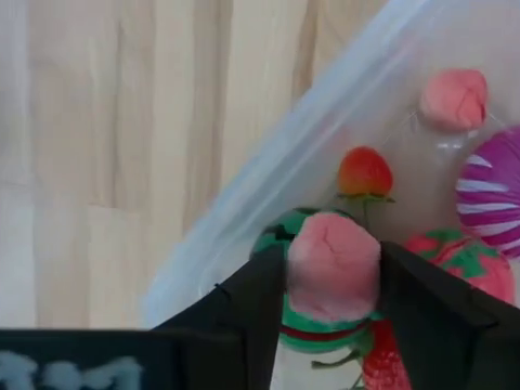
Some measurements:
Suppose a bug flipped the camera feed horizontally. Would the strawberry at pixel [366, 174] then show up to the left or right of the pink berry at pixel [455, 99]? right
Would it be a mistake to describe the pink berry at pixel [455, 99] as being to the left of the strawberry at pixel [366, 174] in this photo? yes
When a scanner sweeps this picture from top to bottom, does it reach the strawberry at pixel [366, 174] earlier than the pink berry at pixel [455, 99]? no
